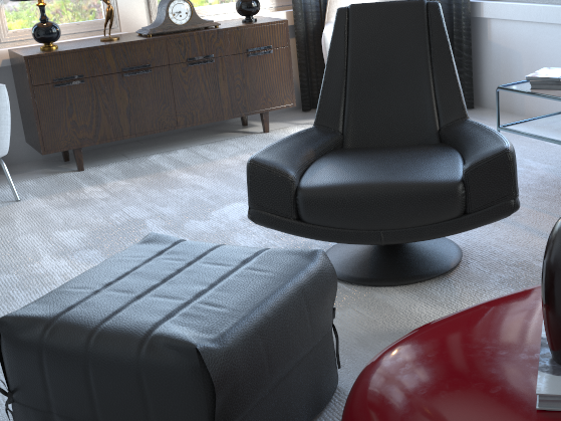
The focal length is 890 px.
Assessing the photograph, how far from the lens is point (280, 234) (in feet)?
11.0

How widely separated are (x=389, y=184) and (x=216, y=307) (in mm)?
925

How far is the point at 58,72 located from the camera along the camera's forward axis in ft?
14.3

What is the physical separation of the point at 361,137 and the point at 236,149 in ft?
5.43

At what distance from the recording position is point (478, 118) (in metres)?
4.86

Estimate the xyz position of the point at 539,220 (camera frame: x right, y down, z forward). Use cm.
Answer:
(95, 4, 319)

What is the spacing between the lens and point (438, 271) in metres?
2.80

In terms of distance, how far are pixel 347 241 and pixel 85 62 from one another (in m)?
2.21

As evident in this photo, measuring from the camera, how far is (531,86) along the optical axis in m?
3.46

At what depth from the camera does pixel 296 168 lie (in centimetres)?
277

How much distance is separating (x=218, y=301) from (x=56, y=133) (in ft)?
9.08

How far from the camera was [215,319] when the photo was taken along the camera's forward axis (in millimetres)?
1818

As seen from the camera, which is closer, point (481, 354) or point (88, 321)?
point (481, 354)

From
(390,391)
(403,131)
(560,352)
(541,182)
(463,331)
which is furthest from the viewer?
(541,182)

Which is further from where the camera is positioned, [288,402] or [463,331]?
[288,402]

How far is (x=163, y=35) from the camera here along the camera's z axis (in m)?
4.59

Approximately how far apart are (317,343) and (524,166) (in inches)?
83.6

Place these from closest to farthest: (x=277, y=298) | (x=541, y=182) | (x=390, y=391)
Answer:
1. (x=390, y=391)
2. (x=277, y=298)
3. (x=541, y=182)

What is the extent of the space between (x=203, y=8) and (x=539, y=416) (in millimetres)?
4043

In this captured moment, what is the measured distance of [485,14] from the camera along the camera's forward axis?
4854mm

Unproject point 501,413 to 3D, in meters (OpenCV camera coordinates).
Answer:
(0.37, 0.34, 1.49)

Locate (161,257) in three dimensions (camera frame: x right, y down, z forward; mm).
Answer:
(-286, 113, 2171)

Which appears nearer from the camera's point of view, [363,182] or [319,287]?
[319,287]
